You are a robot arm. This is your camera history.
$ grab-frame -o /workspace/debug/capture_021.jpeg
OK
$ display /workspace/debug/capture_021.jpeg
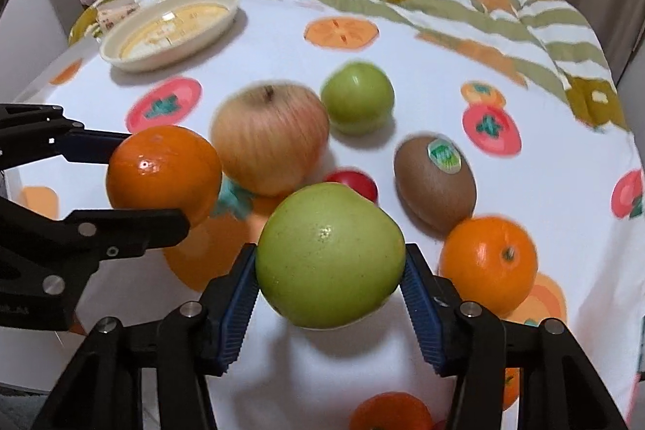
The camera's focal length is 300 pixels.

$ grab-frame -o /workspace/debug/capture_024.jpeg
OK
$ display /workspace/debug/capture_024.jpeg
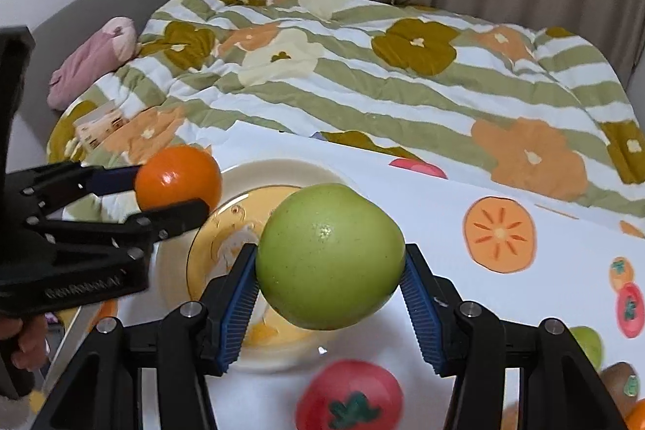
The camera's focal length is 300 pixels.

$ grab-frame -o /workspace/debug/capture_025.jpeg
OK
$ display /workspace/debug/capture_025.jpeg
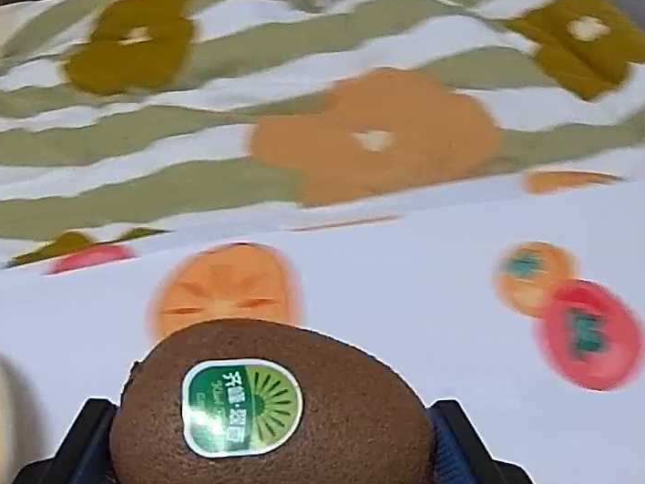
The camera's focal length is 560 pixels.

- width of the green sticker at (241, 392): 2.1 cm
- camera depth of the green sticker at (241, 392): 9.4 cm
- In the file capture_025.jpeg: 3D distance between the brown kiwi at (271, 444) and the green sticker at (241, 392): 1.1 cm
